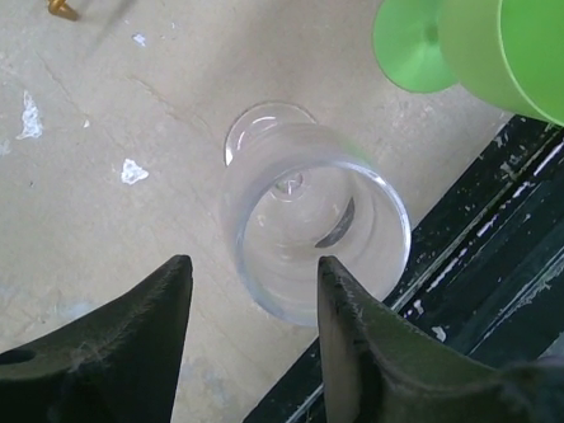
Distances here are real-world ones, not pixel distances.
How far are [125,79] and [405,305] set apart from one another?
0.26 m

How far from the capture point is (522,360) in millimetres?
389

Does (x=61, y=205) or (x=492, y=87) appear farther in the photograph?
(x=61, y=205)

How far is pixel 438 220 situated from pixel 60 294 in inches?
10.77

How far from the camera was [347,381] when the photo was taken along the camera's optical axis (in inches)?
3.67

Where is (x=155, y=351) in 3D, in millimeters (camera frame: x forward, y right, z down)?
(109, -27, 30)

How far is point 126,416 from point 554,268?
1.193 feet

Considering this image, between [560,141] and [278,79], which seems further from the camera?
[560,141]

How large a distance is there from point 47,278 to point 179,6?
8.03 inches

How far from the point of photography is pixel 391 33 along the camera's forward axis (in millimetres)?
314

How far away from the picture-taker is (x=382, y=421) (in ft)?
0.21

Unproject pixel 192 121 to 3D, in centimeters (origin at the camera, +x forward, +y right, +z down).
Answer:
(32.1, -5.9, -5.9)

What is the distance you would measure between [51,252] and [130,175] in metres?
0.08

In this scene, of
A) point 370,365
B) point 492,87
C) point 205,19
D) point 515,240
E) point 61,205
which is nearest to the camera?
point 370,365

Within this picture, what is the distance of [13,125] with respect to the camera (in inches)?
12.25

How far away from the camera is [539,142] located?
349 mm

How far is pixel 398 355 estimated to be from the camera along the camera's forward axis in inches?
3.08

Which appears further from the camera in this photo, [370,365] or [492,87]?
[492,87]

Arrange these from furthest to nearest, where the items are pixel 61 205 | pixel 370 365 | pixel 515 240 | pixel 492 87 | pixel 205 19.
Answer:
pixel 515 240 > pixel 61 205 > pixel 205 19 > pixel 492 87 > pixel 370 365

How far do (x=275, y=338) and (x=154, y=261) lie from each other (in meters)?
0.11

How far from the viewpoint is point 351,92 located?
1.068 feet

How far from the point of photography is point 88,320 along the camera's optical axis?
0.311 ft

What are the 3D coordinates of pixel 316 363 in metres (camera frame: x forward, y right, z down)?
(0.384, 0.027, 0.116)
